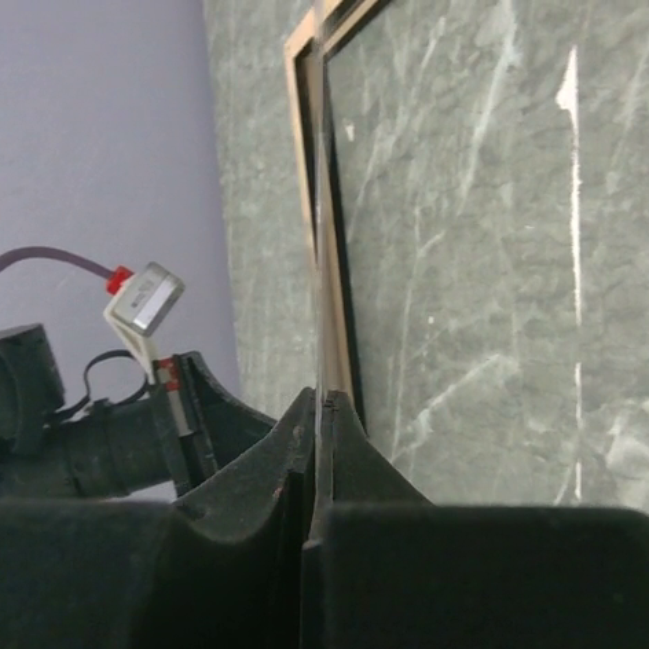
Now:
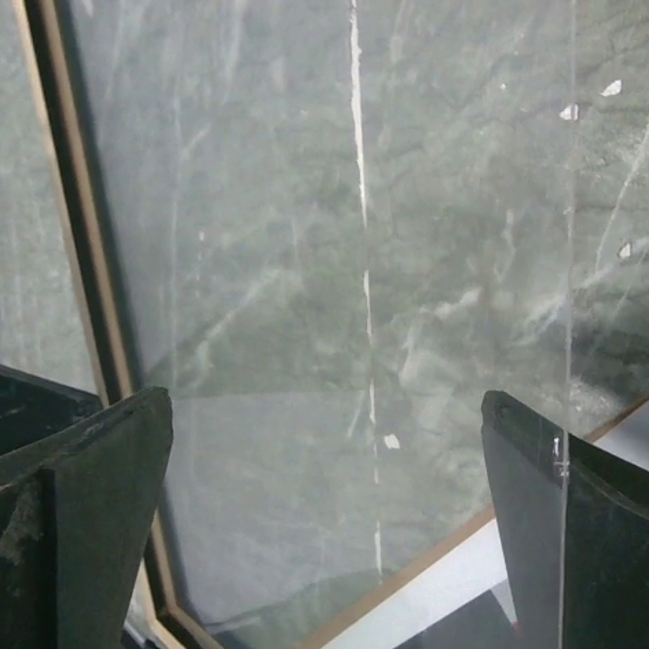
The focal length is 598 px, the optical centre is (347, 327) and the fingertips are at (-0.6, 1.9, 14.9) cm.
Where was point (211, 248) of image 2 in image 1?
[438, 330]
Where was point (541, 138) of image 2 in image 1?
out of view
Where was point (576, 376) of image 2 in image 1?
out of view
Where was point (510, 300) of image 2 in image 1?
out of view
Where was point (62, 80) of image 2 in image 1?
[323, 188]
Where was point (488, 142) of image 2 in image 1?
out of view
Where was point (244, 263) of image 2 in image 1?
[467, 346]
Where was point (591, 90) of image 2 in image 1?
out of view
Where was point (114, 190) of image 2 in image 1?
[357, 276]
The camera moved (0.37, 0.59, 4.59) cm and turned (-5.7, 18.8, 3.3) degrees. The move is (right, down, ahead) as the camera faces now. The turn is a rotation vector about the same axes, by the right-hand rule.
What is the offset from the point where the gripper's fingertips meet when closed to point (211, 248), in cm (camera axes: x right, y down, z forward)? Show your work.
Same point in image 1: (438, 330)
Lens distortion: small
Corrected for the turn = (438, 330) rotated by (5.7, -18.8, -3.3) degrees = (238, 270)
Disparity in x = 238 - 211 = 27 px
Pixels from centre = 238 - 347 = -109 px
Depth = (focal length * move right - pixels from centre * move ahead) / disparity = (598 * 0.37 - (-109) * 4.59) / 27 = (221.26 - (-500.31)) / 27 = 721.57 / 27 = 26.7 cm
Right of the camera = (x - centre x) * depth / focal length = (211 - 347) * 26.7 / 598 = -6.1 cm
Down from the camera = (y - centre y) * depth / focal length = (248 - 327) * 26.7 / 598 = -3.5 cm
From the fingertips = (right, down, depth) - fingertips = (-6.1, -3.5, 26.7) - (-0.6, 1.9, 14.9) = (-5.5, -5.4, 11.8) cm
Between the fingers? no
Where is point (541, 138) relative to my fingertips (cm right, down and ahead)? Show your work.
Same point in image 1: out of view, so can't triangulate
Depth: about 14.8 cm
Right of the camera = (x - centre x) * depth / focal length = (541 - 347) * 14.8 / 598 = 4.8 cm
Down from the camera = (y - centre y) * depth / focal length = (138 - 327) * 14.8 / 598 = -4.7 cm
From the fingertips = (right, down, depth) - fingertips = (4.8, -4.7, 14.8) - (-0.6, 1.9, 14.9) = (5.4, -6.6, -0.1) cm
Between the fingers? no
